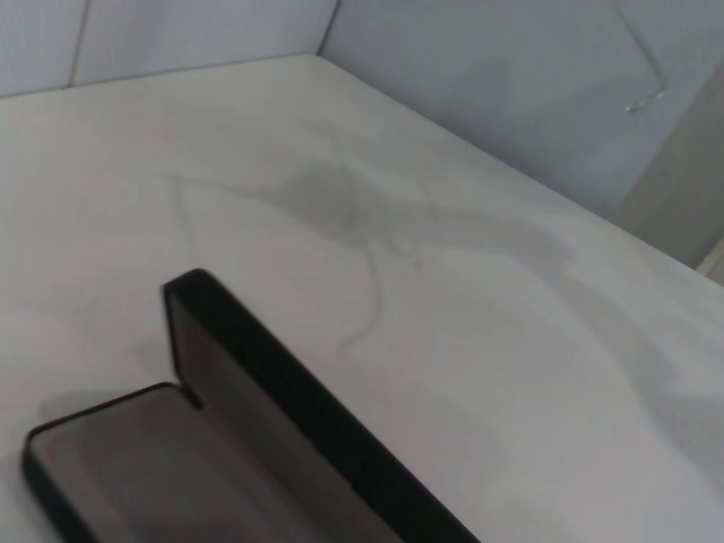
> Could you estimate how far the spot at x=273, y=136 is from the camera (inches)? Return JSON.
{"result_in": 22.8}
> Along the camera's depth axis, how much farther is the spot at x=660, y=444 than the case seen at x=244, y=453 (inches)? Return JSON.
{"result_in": 5.9}
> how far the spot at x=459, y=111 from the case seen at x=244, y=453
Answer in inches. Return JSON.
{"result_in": 23.5}
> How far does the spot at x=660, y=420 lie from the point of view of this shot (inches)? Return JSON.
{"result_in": 18.2}
